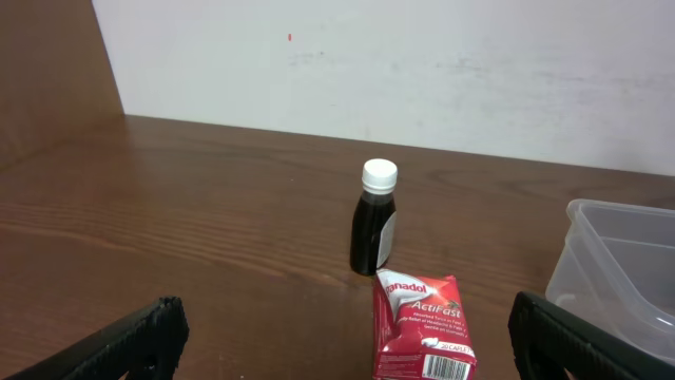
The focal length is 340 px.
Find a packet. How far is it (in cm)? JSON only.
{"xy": [423, 342], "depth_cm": 23.7}
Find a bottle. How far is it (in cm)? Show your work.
Location: (373, 222)
Edge pixels: (355, 214), (394, 220)
Span in pixels = sqrt((394 - 355)^2 + (220 - 214)^2) = 39 px
Physical span: about 3.7 cm
Distance from the camera = focal length * physical span / span in pixels = 340 * 3.7 / 39 = 32.3 cm
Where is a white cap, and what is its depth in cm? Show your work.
Location: (381, 170)
Edge pixels: (379, 158), (379, 193)
Span in pixels = 193 - 158 = 35 px
Physical span: about 3.1 cm
Distance from the camera = focal length * physical span / span in pixels = 340 * 3.1 / 35 = 30.1 cm
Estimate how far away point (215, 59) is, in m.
0.60
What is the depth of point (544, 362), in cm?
8.2
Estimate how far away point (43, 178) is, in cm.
47.1
